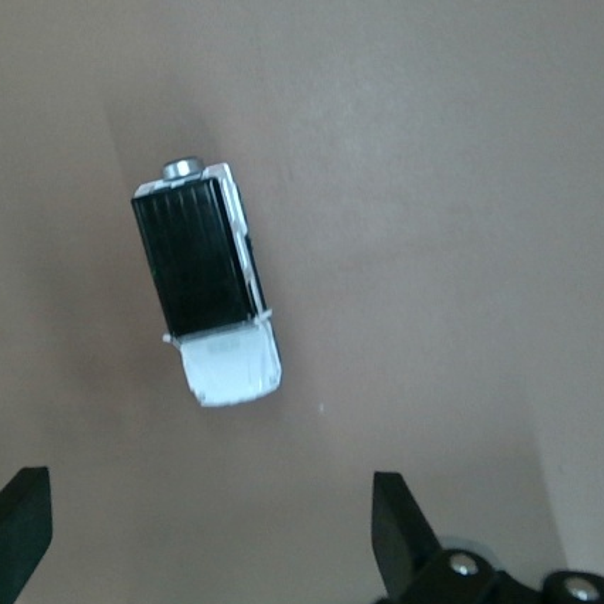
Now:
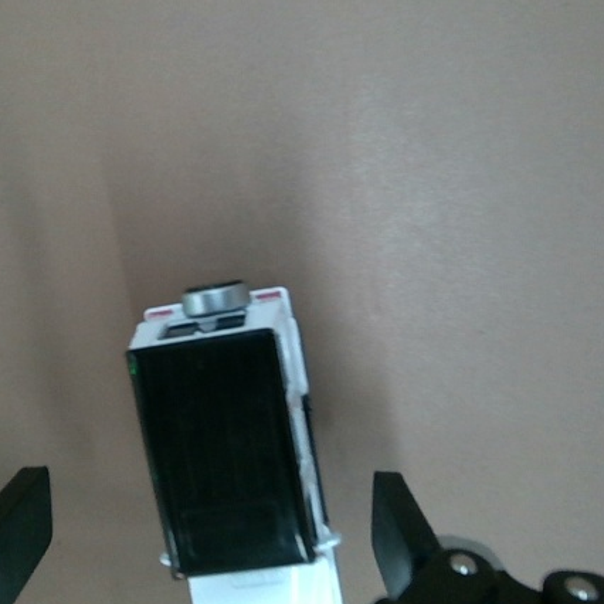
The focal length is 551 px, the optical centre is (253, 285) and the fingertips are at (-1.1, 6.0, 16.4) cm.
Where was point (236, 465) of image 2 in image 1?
[200, 259]
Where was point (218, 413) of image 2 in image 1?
[187, 228]
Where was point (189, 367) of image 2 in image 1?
[169, 205]
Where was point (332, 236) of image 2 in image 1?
[257, 131]
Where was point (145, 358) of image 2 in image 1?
[142, 202]
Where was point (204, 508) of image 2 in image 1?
[186, 290]
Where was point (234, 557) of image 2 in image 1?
[206, 319]
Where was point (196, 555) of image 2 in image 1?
[183, 321]
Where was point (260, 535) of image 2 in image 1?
[220, 304]
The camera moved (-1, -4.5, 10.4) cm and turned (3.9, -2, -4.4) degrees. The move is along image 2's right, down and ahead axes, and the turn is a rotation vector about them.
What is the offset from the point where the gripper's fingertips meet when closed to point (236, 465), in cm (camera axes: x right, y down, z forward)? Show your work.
In image 1: (200, 259)
Lens distortion: small
With the camera's turn undone = (200, 259) rotated by (-3.9, 2, 4.4) degrees = (220, 293)
Shift in y = 293 - 465 = -172 px
Pixels from centre = 293 - 285 = 8 px
Depth = (focal length × move down - pixels from centre × move ahead) / shift = (551 × (-4.5) - 8 × 10.4) / (-172) = (-2479.5 - 83.2) / (-172) = -2562.7 / (-172) = 14.9 cm
Right of the camera = (x - centre x) × depth / focal length = (236 - 253) × 14.9 / 551 = -0.5 cm
Down from the camera = (y - centre y) × depth / focal length = (465 - 285) × 14.9 / 551 = 4.9 cm
Offset = (right, down, depth) - fingertips = (-0.5, 4.9, 14.9) - (-1.1, 6.0, 16.4) = (0.6, -1.1, -1.5) cm
If I closed now, would that point be between the fingertips? maybe
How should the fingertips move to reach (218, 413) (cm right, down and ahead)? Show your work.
In image 1: (187, 228)
Lens distortion: small
With the camera's turn undone = (187, 228) rotated by (-3.9, 2, 4.4) degrees = (210, 262)
Shift in y = 262 - 413 = -151 px
Pixels from centre = 262 - 285 = -23 px
Depth = (focal length × move down - pixels from centre × move ahead) / shift = (551 × (-4.5) - (-23) × 10.4) / (-151) = (-2479.5 - (-239.2)) / (-151) = -2240.3 / (-151) = 14.8 cm
Right of the camera = (x - centre x) × depth / focal length = (218 - 253) × 14.8 / 551 = -0.9 cm
Down from the camera = (y - centre y) × depth / focal length = (413 - 285) × 14.8 / 551 = 3.4 cm
Offset = (right, down, depth) - fingertips = (-0.9, 3.4, 14.8) - (-1.1, 6.0, 16.4) = (0.2, -2.6, -1.6) cm
If I closed now, would that point be between the fingertips? no
